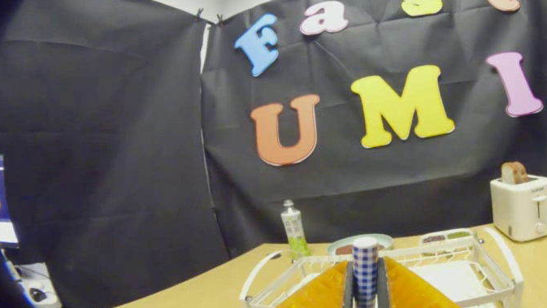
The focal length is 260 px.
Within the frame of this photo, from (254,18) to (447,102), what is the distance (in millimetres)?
1101

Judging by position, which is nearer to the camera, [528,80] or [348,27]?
[528,80]

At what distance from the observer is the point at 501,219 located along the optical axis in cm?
48.5

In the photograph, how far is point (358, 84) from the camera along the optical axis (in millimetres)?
956

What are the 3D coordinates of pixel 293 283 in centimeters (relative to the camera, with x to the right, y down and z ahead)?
(2.0, 32.5, 51.8)

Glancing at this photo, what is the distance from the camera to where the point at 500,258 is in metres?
0.347

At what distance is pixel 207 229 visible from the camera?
111.5cm

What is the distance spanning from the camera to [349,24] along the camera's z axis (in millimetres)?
998

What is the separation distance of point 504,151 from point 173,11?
1.714 m

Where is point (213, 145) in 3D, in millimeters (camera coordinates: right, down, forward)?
(-284, -46, 1194)

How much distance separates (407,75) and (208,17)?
1.253 metres

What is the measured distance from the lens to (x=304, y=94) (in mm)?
1058

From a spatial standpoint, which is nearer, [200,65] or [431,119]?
[431,119]

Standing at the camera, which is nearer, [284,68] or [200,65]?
[284,68]

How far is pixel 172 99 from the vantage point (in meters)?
1.130

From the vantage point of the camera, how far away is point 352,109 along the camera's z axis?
0.961m

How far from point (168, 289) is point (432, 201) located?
90.8cm
